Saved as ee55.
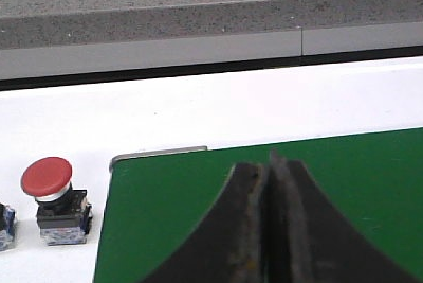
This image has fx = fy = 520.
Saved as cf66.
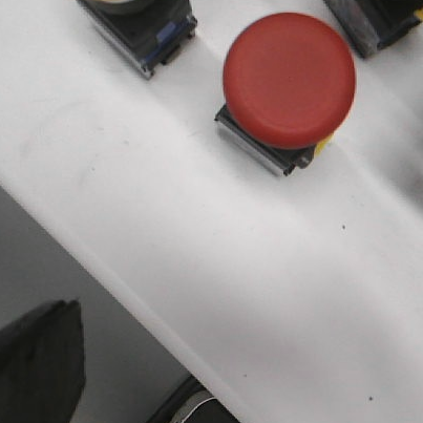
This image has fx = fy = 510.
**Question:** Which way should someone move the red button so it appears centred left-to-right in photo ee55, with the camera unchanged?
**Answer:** Right.

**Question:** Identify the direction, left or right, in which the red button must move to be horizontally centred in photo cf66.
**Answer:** Left.

